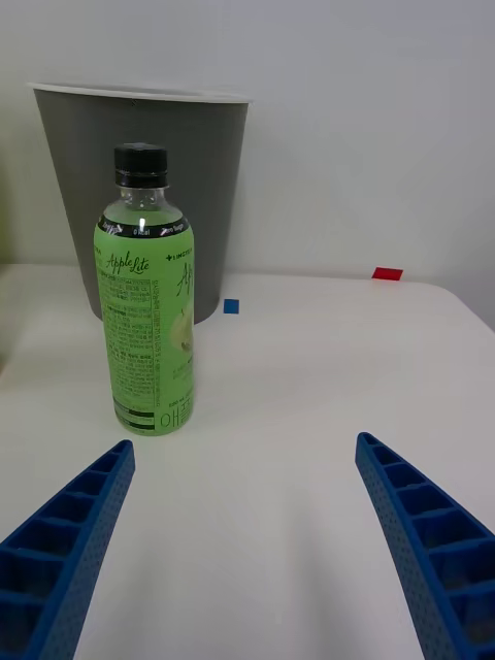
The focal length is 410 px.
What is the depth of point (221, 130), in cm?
35.5
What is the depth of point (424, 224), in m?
0.58
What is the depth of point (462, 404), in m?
0.38
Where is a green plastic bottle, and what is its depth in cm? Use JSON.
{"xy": [147, 299], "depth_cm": 25.0}
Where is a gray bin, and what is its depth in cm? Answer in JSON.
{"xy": [203, 186], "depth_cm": 37.6}
